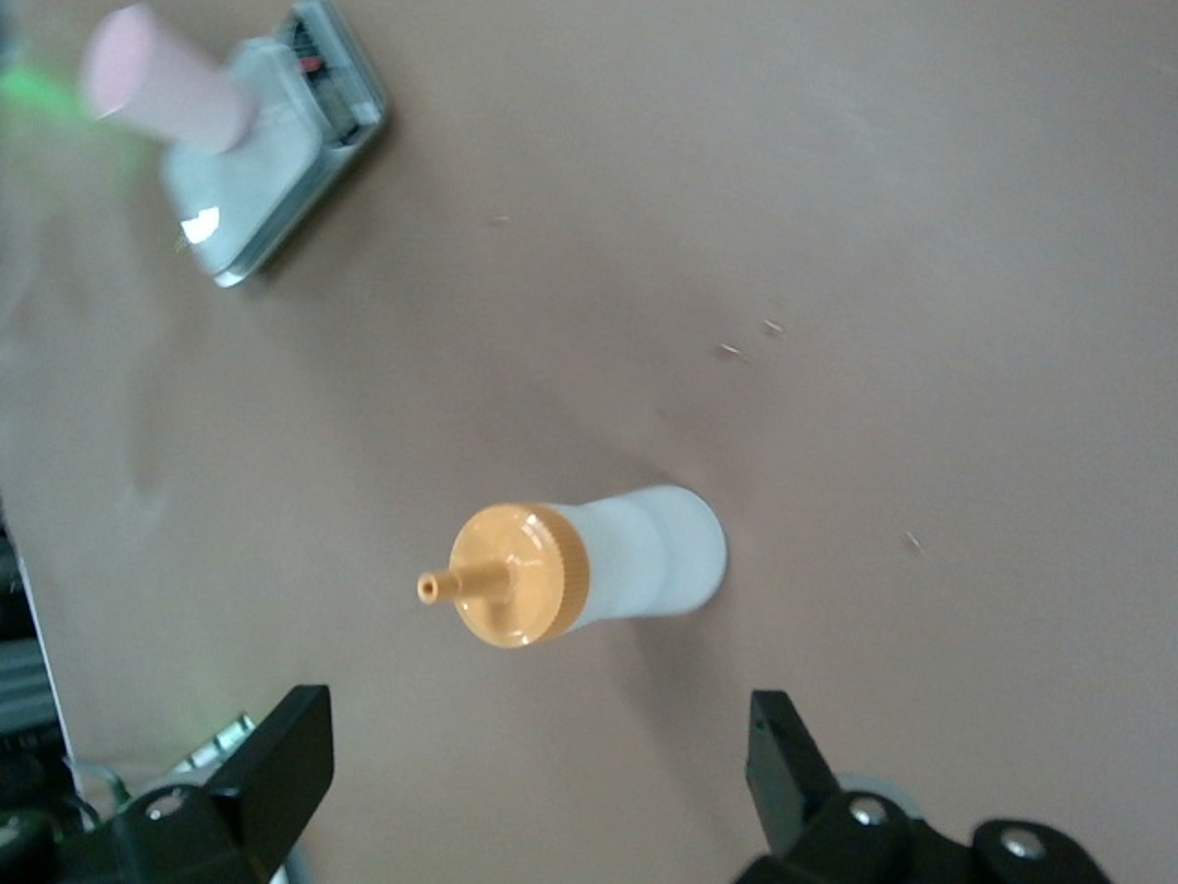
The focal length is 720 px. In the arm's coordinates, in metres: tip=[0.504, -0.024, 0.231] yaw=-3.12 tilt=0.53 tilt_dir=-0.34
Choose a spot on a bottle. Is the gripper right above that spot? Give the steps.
Bottle: at (538, 571)
Spot straight below the gripper: (786, 582)
Offset right in the image: about -0.050 m
Offset up in the image: about 0.020 m
Image right, in the arm's axes = (cos(yaw), sin(yaw)) = (cos(-3.12), sin(-3.12)) = (-1.000, -0.022)
Image up, in the arm's axes = (-sin(yaw), cos(yaw)) = (0.022, -1.000)
Move = offset right * image right + offset up * image up = -0.050 * (-1.000, -0.022) + 0.020 * (0.022, -1.000) = (0.050, -0.019) m
Goal = tip + move = (0.504, -0.024) + (0.050, -0.019) = (0.554, -0.043) m
Length of the move = sqrt(0.050^2 + (-0.019)^2) = 0.053 m
Lined up (within 0.02 m)? 0.053 >= 0.02, so no
